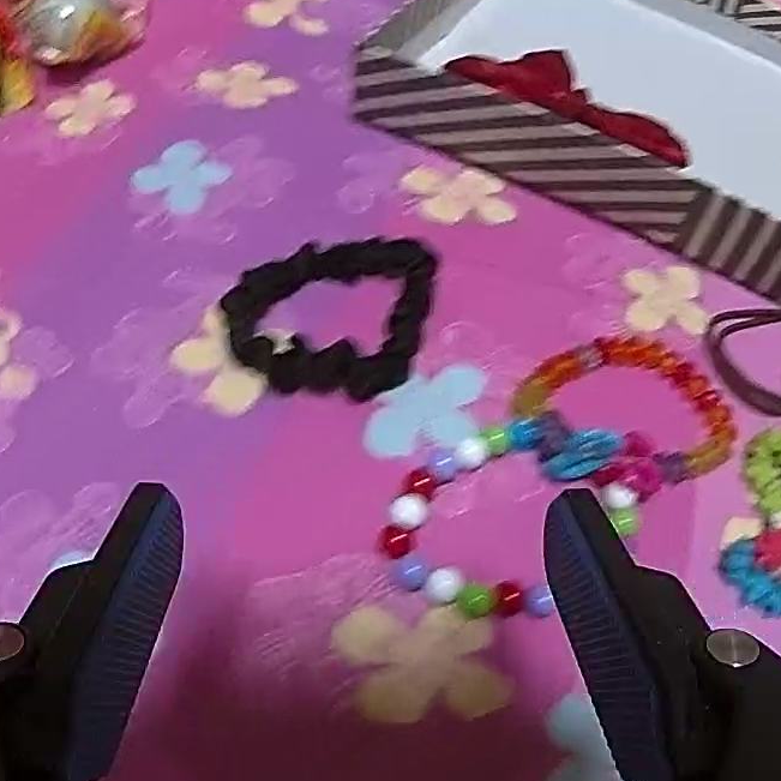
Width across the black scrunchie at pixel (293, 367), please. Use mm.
64 millimeters
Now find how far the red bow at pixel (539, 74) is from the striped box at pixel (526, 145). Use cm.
5.8 centimeters
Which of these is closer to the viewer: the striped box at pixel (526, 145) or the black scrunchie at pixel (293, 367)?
the black scrunchie
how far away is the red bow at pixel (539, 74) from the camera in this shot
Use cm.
31.4 centimeters
